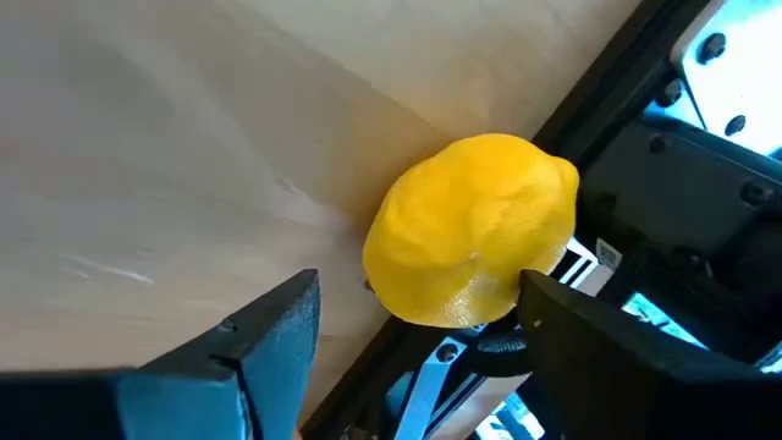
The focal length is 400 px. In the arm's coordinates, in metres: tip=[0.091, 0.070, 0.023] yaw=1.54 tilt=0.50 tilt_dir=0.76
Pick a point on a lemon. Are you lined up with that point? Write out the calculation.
Lemon: at (475, 229)
Where the gripper would land: (428, 286)
Offset right in the image ≈ 0.011 m
Offset up in the image ≈ 0.017 m
Image right, in the arm's axes = (cos(yaw), sin(yaw)) = (cos(1.54), sin(1.54)) = (0.031, 1.000)
Image up, in the arm's axes = (-sin(yaw), cos(yaw)) = (-1.000, 0.031)
Move = offset right × image right + offset up × image up = 0.011 × (0.031, 1.000) + 0.017 × (-1.000, 0.031) = (-0.017, 0.012) m
New position = tip + move = (0.091, 0.070) + (-0.017, 0.012) = (0.074, 0.082) m
Distance to move = √((-0.017)² + 0.012²) = 0.021 m
Lined up (within 0.02 m)? 0.021 ≥ 0.02, so no
